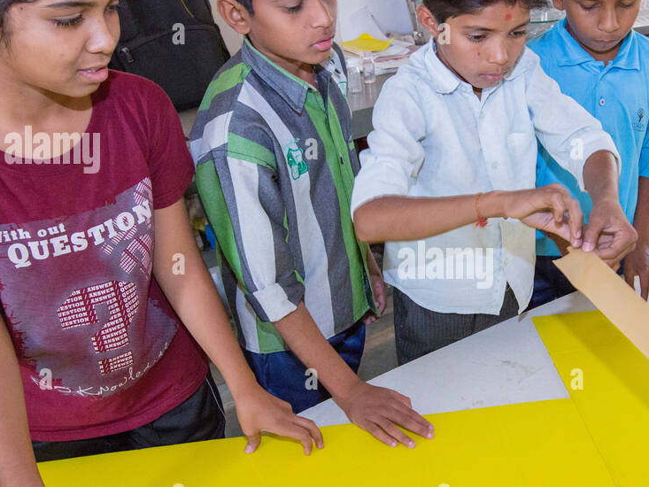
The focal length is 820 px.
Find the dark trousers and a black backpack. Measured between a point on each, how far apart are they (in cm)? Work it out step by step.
Dark trousers: pixel (153, 434), depth: about 116.5 cm
Black backpack: pixel (160, 18), depth: about 170.4 cm
Difference in the image plane: about 80.4 cm
Depth difference = 170.4 - 116.5 = 53.9 cm
Straight-line distance = sqrt(difference in the image plane^2 + depth difference^2) = sqrt(80.4^2 + 53.9^2) = 96.8 cm
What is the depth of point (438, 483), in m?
0.979
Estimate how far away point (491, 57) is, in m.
1.088
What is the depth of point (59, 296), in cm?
98.5
